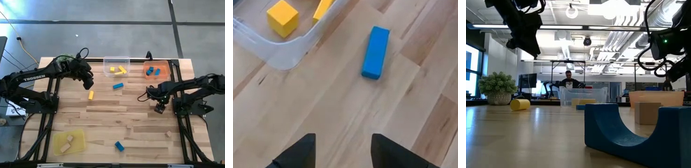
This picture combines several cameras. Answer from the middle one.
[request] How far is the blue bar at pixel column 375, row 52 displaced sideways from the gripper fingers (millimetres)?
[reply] 55 millimetres right.
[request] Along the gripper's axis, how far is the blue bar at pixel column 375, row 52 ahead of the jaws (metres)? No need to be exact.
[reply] Approx. 0.22 metres.
